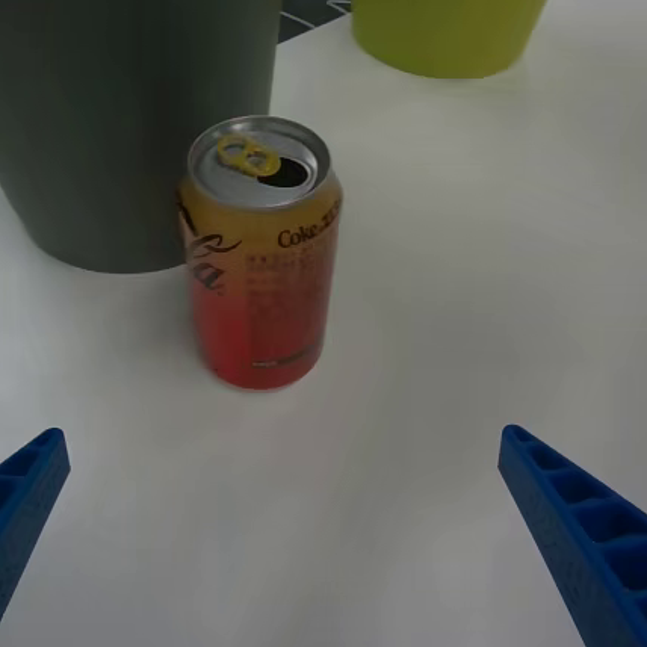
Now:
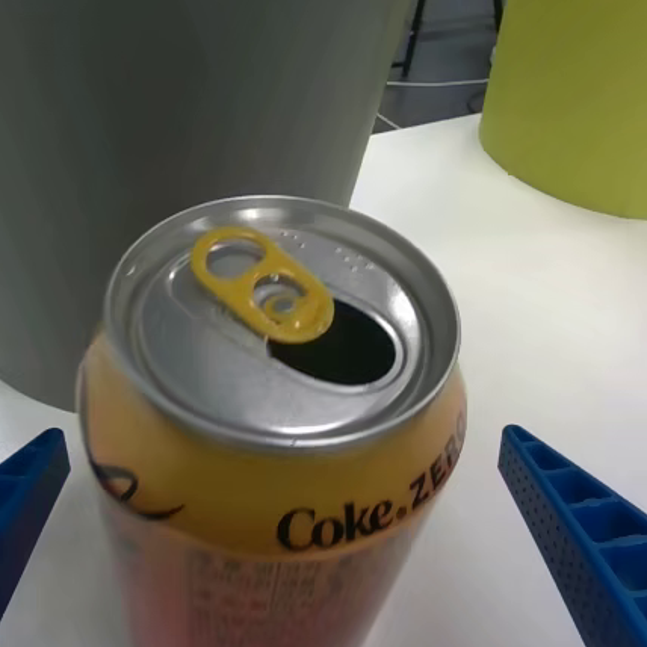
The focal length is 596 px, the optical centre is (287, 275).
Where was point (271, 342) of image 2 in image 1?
[258, 177]
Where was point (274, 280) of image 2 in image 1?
[253, 154]
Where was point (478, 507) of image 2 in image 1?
[379, 275]
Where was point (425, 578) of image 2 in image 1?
[355, 314]
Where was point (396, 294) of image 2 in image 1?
[304, 149]
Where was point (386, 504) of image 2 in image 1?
[314, 226]
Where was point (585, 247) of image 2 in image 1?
[435, 105]
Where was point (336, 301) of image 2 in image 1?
[280, 158]
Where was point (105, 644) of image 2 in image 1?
[190, 379]
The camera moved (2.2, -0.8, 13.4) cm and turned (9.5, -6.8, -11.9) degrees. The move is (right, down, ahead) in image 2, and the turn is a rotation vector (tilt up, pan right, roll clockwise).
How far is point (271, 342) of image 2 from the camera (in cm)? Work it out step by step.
Match in image 1: (258, 177)
Lens distortion: small
With the camera's turn undone = (258, 177) rotated by (-9.5, 6.8, 11.9) degrees = (339, 279)
Shift in x = 339 - 271 = 68 px
Pixels from centre = 339 - 287 = 52 px
Depth = (focal length * move right - pixels from centre * move ahead) / shift = (596 * 2.2 - 52 * 13.4) / 68 = (1311.2 - 696.8) / 68 = 614.4 / 68 = 9.0 cm
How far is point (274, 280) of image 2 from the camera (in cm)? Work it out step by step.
Match in image 1: (253, 154)
Lens distortion: small
With the camera's turn undone = (253, 154) rotated by (-9.5, 6.8, 11.9) degrees = (339, 257)
Shift in x = 339 - 274 = 65 px
Pixels from centre = 339 - 287 = 52 px
Depth = (focal length * move right - pixels from centre * move ahead) / shift = (596 * 2.2 - 52 * 13.4) / 65 = (1311.2 - 696.8) / 65 = 614.4 / 65 = 9.5 cm
